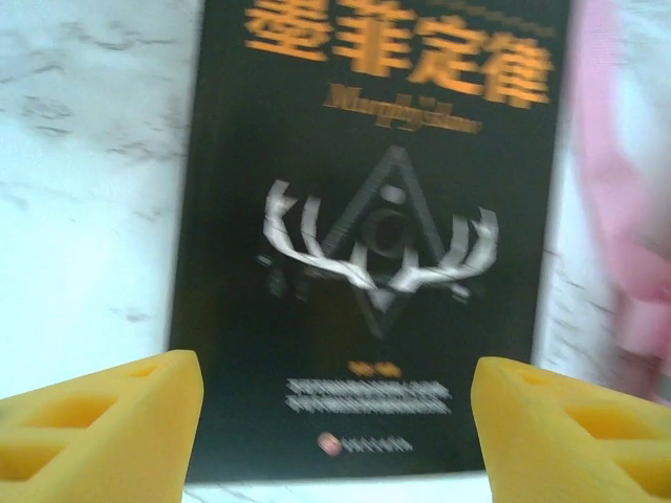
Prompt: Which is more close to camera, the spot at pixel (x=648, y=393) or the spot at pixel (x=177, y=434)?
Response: The spot at pixel (x=177, y=434)

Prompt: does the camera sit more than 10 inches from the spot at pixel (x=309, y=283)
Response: Nope

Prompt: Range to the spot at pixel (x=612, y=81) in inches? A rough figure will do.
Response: 8 inches

